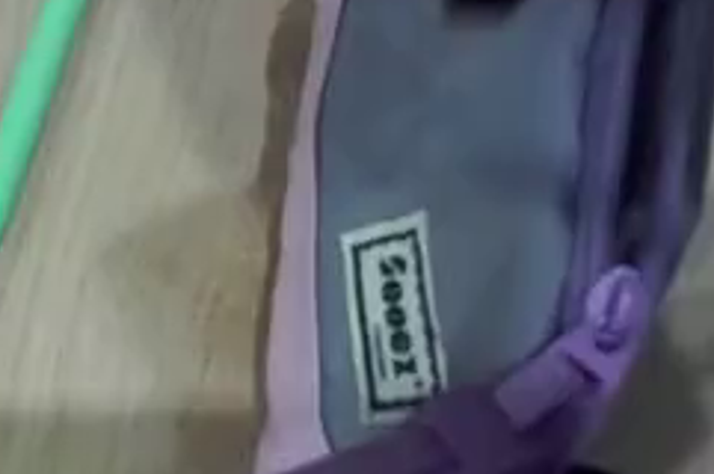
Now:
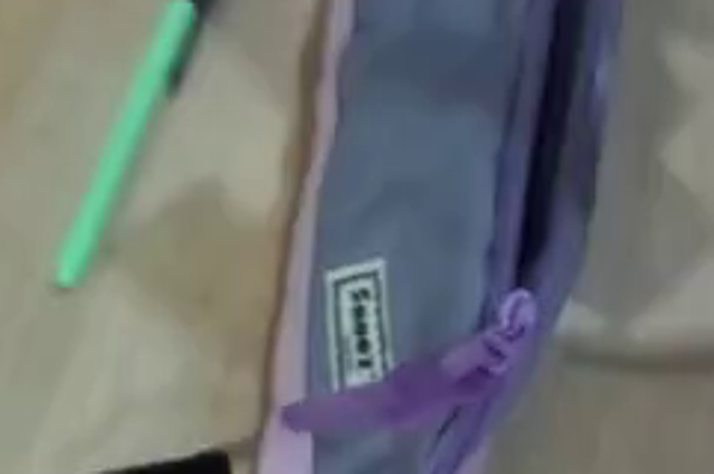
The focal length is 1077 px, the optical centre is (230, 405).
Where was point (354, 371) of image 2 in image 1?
[389, 378]
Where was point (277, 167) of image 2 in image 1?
[261, 72]
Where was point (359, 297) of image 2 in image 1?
[391, 269]
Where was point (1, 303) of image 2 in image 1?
out of view
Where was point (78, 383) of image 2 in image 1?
[3, 394]
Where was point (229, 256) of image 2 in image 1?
[201, 202]
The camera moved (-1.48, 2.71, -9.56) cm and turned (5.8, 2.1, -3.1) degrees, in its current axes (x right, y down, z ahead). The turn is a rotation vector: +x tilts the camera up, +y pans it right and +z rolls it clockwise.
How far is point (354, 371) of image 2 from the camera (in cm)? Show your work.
In image 1: (389, 378)
Lens distortion: small
Without the rotation = (389, 378) rotated by (-5.8, -2.1, 3.1) degrees = (348, 495)
Disparity in y = 495 - 371 = 124 px
Pixels from centre = 495 - 405 = 90 px
Depth = (focal length * move down - pixels from centre * move ahead) / disparity = (1077 * 2.71 - 90 * (-9.56)) / 124 = (2918.67 - (-860.4)) / 124 = 3779.07 / 124 = 30.5 cm
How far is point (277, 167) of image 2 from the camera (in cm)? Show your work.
In image 1: (261, 72)
Lens distortion: small
Without the rotation = (261, 72) rotated by (-5.8, -2.1, 3.1) degrees = (236, 189)
Disparity in x = 236 - 277 = -41 px
Pixels from centre = 236 - 230 = 6 px
Depth = (focal length * move right - pixels from centre * move ahead) / disparity = (1077 * (-1.48) - 6 * (-9.56)) / (-41) = (-1593.96 - (-57.36)) / (-41) = -1536.6 / (-41) = 37.5 cm
